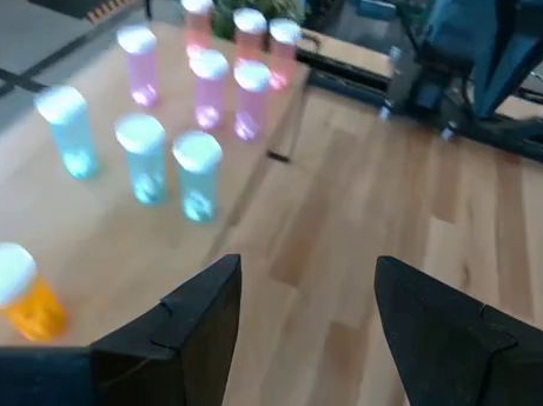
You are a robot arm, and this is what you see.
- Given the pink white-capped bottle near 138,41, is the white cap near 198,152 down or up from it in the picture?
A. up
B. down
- B
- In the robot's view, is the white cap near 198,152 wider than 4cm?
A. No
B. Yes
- A
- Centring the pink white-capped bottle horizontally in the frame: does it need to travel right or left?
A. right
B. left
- A
